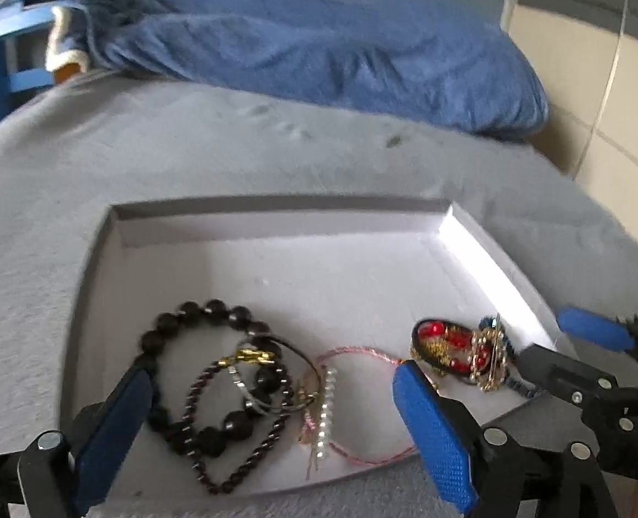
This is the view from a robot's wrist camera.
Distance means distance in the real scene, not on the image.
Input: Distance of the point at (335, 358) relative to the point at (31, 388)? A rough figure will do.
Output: Straight line: 17 centimetres.
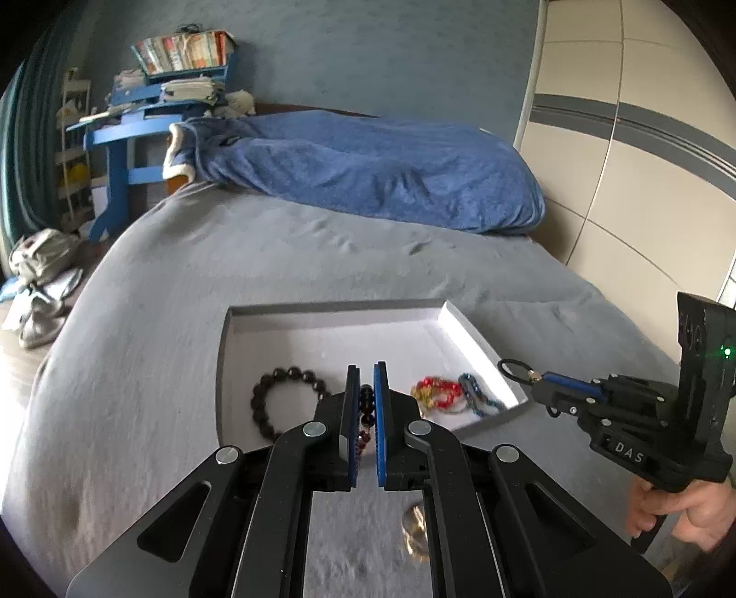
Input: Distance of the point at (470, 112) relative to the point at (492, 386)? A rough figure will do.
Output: Straight line: 185 centimetres.
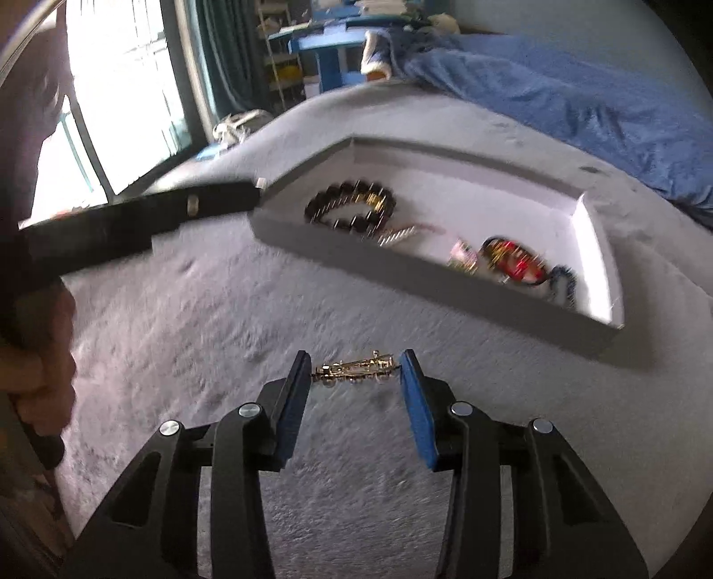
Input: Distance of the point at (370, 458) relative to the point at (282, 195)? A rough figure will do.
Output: Straight line: 23 centimetres.
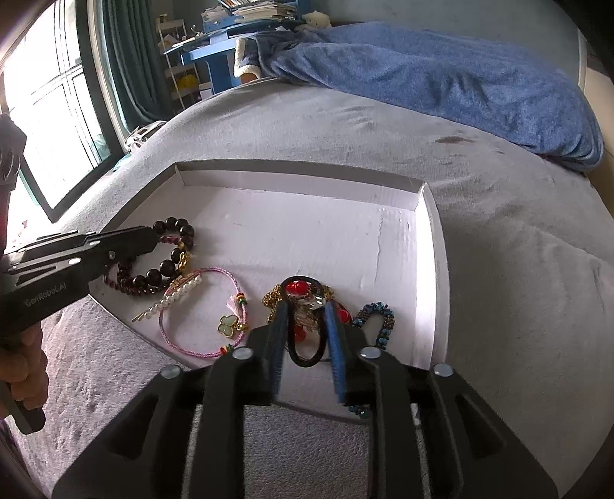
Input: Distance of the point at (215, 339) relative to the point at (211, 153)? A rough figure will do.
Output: Straight line: 31 centimetres.
